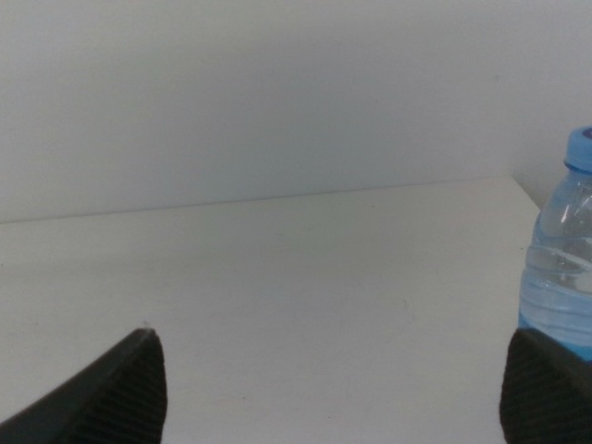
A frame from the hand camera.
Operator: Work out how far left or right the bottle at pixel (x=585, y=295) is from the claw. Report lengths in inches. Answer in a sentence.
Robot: Relative to the jaws, the side-to-side position of the bottle at pixel (x=585, y=295) is 5.1 inches to the right.
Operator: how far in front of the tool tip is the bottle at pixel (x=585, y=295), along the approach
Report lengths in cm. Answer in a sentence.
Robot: The fingertips would draw level with the bottle at pixel (x=585, y=295) after a forward move of 14.3 centimeters.
